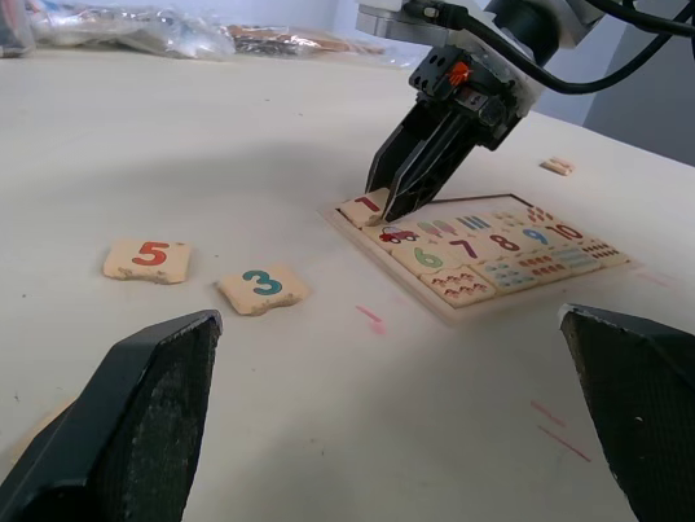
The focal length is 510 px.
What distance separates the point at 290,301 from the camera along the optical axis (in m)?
0.23

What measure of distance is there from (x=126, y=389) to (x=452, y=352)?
0.18 m

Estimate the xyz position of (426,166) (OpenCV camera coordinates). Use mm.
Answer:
(47, -56, 304)

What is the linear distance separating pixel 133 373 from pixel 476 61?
268 mm

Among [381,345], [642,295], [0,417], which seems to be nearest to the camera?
[0,417]

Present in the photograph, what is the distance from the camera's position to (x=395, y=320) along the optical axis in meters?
0.24

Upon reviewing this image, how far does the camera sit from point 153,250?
0.783 ft

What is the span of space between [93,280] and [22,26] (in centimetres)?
38.2

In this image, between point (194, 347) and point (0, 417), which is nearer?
point (194, 347)

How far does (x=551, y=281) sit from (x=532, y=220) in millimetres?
90

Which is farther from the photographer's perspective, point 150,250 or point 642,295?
point 642,295

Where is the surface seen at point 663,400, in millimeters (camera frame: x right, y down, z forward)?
(45, 20, 71)

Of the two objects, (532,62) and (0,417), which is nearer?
(0,417)

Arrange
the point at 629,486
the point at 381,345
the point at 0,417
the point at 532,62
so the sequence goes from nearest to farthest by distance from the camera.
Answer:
the point at 629,486 → the point at 0,417 → the point at 381,345 → the point at 532,62

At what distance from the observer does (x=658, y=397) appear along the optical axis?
0.236ft

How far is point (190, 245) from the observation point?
10.18 inches

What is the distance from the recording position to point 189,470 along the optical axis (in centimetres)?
8.3

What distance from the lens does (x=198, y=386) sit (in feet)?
0.29

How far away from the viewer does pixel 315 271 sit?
0.26 meters

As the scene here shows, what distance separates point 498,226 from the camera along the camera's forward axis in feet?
1.18

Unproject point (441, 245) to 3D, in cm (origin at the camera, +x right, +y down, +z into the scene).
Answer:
(5.8, -0.9, 31.3)

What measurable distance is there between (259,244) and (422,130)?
13.9cm

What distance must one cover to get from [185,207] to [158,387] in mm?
235
